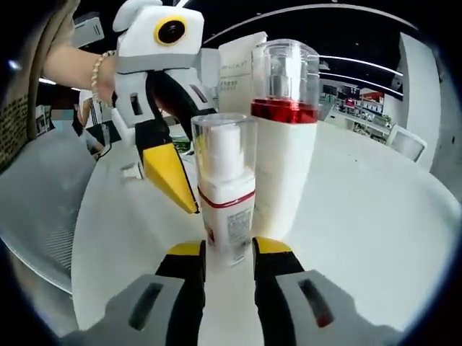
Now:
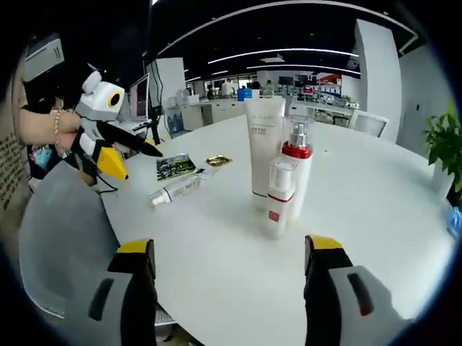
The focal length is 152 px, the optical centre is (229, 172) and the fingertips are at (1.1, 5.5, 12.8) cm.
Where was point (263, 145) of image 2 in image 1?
[233, 107]
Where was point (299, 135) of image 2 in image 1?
[281, 75]
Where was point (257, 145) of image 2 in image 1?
[225, 109]
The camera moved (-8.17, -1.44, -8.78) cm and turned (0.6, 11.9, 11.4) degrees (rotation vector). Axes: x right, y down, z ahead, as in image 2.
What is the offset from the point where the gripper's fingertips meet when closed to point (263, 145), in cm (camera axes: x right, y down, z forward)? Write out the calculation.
Same point in image 1: (233, 107)
Lens distortion: small
Corrected for the turn = (233, 107) rotated by (-0.6, -11.9, -11.4) degrees = (188, 111)
Shift in x = 188 − 263 = -75 px
Pixels from centre = 188 − 229 = -41 px
Depth = (focal length × move right − pixels from centre × move ahead) / shift = (152 × (-8.17) − (-41) × (-8.78)) / (-75) = (-1241.84 − 359.98) / (-75) = -1601.82 / (-75) = 21.4 cm
Right of the camera ≈ 5.0 cm
Down from the camera ≈ -4.0 cm
Offset = (right, down, depth) − fingertips = (5.0, -4.0, 21.4) − (1.1, 5.5, 12.8) = (3.9, -9.5, 8.6) cm
If I closed now, would that point be between the fingertips? no
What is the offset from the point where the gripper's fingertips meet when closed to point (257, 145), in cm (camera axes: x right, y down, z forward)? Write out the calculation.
Same point in image 1: (225, 109)
Lens distortion: small
Corrected for the turn = (225, 109) rotated by (-0.6, -11.9, -11.4) degrees = (180, 114)
Shift in x = 180 − 257 = -77 px
Pixels from centre = 180 − 229 = -49 px
Depth = (focal length × move right − pixels from centre × move ahead) / shift = (152 × (-8.17) − (-49) × (-8.78)) / (-77) = (-1241.84 − 430.22) / (-77) = -1672.06 / (-77) = 21.7 cm
Right of the camera = (x − centre x) × depth / focal length = (257 − 229) × 21.7 / 152 = 4.0 cm
Down from the camera = (y − centre y) × depth / focal length = (145 − 172) × 21.7 / 152 = -3.9 cm
Offset = (right, down, depth) − fingertips = (4.0, -3.9, 21.7) − (1.1, 5.5, 12.8) = (2.9, -9.4, 8.9) cm
If I closed now, would that point be between the fingertips? no
